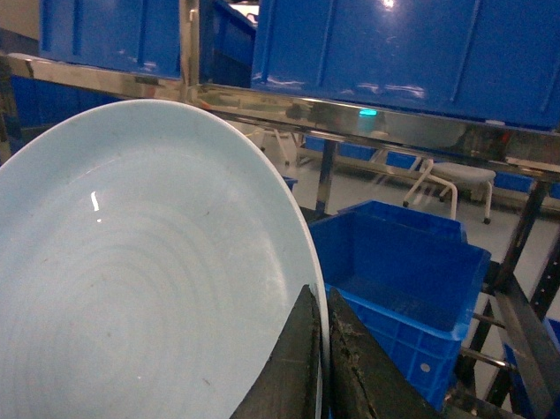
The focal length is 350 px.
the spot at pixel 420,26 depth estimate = 457 mm
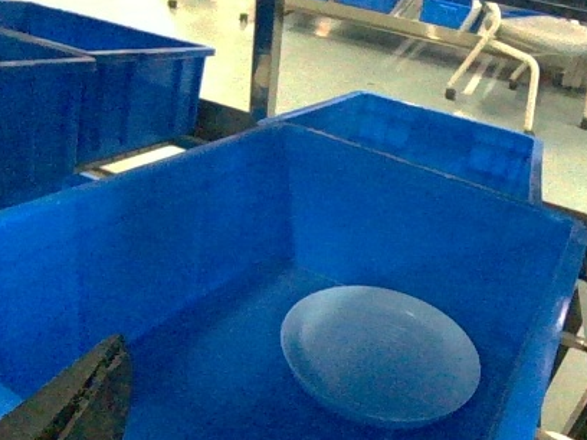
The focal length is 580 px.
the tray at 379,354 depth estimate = 536 mm
